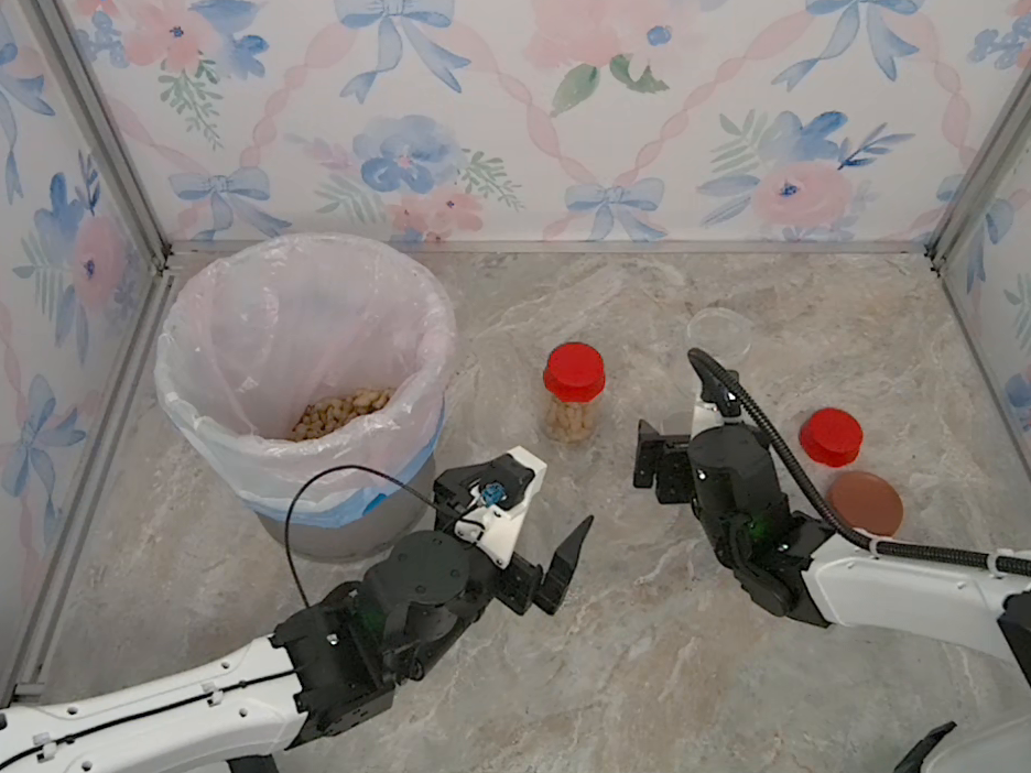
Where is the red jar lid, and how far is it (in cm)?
(832, 436), 101.3 cm
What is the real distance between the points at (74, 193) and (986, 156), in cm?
121.4
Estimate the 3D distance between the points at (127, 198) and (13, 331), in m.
0.313
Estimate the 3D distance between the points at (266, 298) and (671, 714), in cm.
59.5
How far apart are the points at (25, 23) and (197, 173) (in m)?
0.282
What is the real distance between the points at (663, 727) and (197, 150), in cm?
92.2
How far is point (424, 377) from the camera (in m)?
0.741
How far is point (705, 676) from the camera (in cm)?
84.9
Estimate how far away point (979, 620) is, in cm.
51.2
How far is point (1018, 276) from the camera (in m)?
1.101
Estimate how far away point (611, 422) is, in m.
1.042
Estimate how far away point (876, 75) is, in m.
1.048
